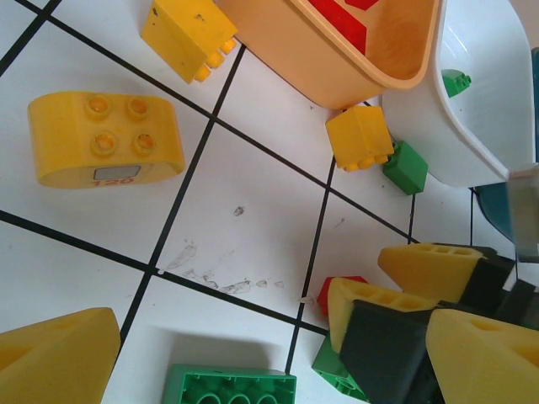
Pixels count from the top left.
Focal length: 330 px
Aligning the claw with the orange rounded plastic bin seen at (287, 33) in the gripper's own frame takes 1 cm right and 8 cm up.
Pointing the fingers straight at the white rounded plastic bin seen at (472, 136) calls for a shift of 16 cm right and 1 cm up.
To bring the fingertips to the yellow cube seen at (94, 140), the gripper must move 7 cm left, 4 cm up and 6 cm forward.
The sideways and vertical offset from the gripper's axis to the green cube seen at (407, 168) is 12 cm right and 3 cm down.
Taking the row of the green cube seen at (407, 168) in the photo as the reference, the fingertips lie below it.
